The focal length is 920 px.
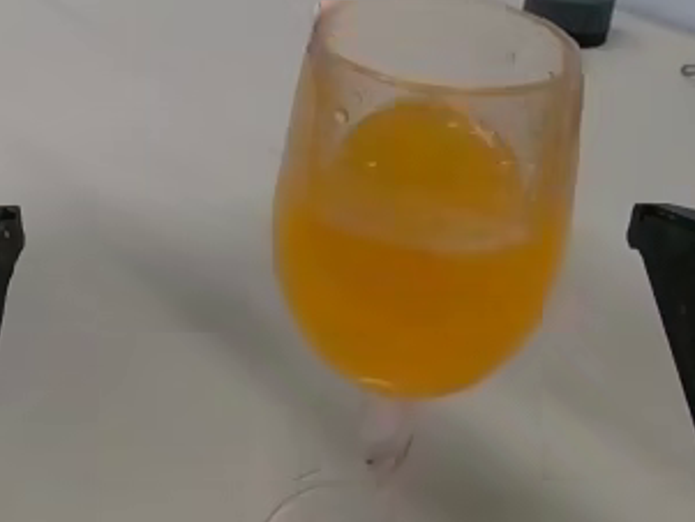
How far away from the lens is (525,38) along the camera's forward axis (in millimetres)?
224

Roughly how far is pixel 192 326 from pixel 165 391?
1.50 inches

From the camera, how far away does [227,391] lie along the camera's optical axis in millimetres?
347

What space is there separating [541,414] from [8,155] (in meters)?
0.294

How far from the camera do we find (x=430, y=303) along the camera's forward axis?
210 millimetres

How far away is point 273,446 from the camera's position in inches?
12.93

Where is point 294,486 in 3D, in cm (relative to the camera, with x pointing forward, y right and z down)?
(31.5, -1.8, 7.4)

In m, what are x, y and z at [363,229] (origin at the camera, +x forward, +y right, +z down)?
(0.205, 0.003, -0.007)

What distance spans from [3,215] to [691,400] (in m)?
0.075

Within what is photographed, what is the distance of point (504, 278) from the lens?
0.698 ft

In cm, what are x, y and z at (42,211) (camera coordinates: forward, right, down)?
(42.8, -14.7, -2.3)

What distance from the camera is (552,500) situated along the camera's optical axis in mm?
326

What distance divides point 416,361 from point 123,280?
20.4 cm

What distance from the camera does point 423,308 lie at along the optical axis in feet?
0.692

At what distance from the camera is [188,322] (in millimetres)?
376

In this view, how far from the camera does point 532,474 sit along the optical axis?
33.3 centimetres
